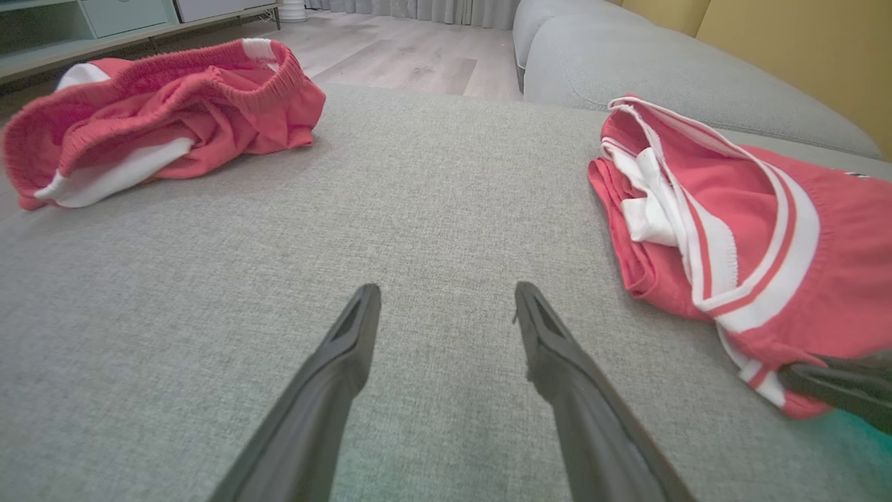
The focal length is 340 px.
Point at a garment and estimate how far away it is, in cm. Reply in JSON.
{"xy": [156, 117], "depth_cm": 19.3}
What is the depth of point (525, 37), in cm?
163.2
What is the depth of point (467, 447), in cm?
11.6
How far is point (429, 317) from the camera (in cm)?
14.9
